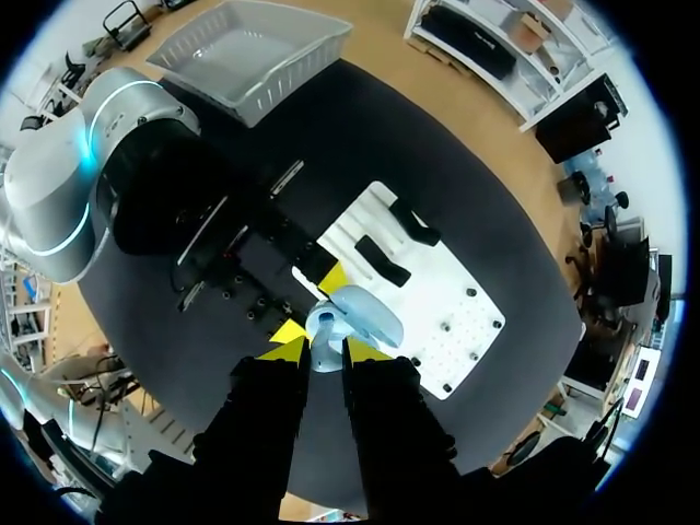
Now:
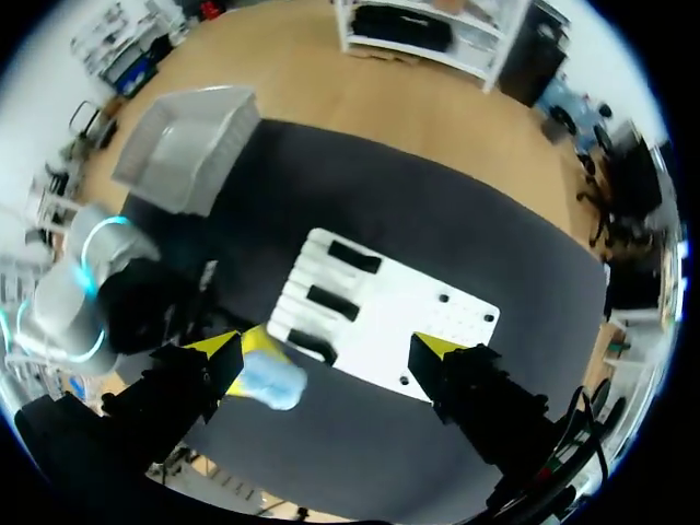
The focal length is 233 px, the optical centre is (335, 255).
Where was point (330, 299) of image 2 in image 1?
[378, 256]
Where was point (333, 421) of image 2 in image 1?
[327, 392]
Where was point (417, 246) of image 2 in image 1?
[462, 236]
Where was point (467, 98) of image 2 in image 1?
[503, 129]
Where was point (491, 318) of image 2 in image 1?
[498, 325]
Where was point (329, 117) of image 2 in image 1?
hidden
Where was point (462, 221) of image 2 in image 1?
[500, 230]
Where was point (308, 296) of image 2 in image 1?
[356, 246]
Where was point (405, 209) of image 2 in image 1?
[460, 199]
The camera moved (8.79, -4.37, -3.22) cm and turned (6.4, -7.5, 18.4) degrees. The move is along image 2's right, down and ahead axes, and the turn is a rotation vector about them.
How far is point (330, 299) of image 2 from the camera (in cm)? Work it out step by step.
Match in image 1: (378, 256)
Lens distortion: small
Without the rotation = (378, 256) rotated by (-6.4, 7.5, -18.4) degrees = (412, 263)
Parallax in x = 412 − 330 = 82 px
Pixels from centre = 412 − 335 = 77 px
Depth = (focal length × move right − pixels from centre × move ahead) / parallax = (233 × 8.79 − 77 × (-3.22)) / 82 = (2048.07 − (-247.94)) / 82 = 2296.01 / 82 = 28.0 cm
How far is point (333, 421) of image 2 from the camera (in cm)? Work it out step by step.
Match in image 1: (327, 392)
Lens distortion: too large to triangulate
Estimated depth ≈ 27.1 cm
